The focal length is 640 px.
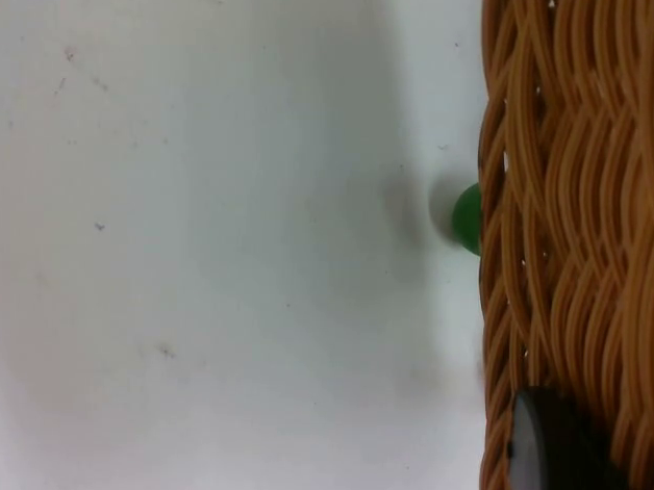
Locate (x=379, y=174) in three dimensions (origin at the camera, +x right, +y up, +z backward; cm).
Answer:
(2.9, 3.9, -35.2)

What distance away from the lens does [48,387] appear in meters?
0.26

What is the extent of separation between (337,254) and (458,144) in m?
0.11

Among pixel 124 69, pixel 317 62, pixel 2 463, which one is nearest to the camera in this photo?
pixel 2 463

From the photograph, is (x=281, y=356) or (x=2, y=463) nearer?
(x=2, y=463)

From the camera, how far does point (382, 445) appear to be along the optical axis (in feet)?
1.11

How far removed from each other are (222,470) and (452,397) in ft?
0.46

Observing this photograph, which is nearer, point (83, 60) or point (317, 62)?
point (83, 60)

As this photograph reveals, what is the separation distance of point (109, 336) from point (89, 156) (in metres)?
0.08

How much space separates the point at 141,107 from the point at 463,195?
0.610 feet

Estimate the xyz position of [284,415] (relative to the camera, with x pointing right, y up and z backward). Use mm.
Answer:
(-20, -83, -310)

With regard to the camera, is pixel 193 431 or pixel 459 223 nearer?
pixel 193 431

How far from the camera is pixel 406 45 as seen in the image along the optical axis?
37.0 centimetres

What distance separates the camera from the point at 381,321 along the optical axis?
0.34m

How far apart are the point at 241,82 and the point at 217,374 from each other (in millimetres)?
140

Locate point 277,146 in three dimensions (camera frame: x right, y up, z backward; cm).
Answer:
(-2.5, 5.0, -32.1)

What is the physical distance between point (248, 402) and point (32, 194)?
13.1 centimetres

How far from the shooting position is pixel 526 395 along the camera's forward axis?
131 millimetres

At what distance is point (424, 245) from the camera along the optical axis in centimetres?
36.4

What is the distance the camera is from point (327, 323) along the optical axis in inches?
12.86

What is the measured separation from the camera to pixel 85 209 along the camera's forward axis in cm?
27.1

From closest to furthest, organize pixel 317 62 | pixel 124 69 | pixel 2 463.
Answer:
pixel 2 463
pixel 124 69
pixel 317 62

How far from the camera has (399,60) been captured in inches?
14.41
